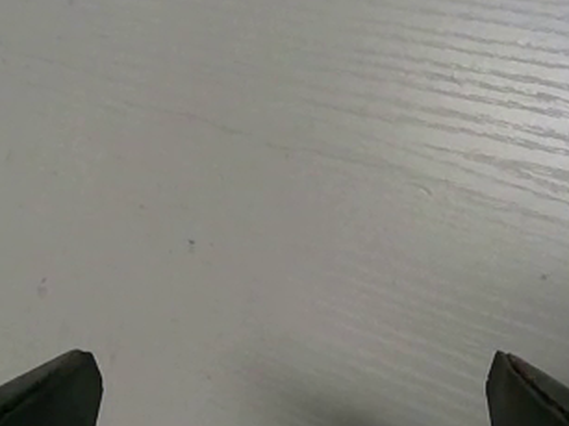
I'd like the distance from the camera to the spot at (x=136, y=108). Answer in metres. about 0.266 metres
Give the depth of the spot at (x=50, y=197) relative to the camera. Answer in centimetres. about 28.2 centimetres
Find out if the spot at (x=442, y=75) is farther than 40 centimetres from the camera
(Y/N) N
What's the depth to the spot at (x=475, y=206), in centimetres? about 21.0 centimetres
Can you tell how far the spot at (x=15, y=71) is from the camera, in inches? about 11.5 inches
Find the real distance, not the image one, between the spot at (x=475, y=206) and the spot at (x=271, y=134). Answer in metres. about 0.071 metres
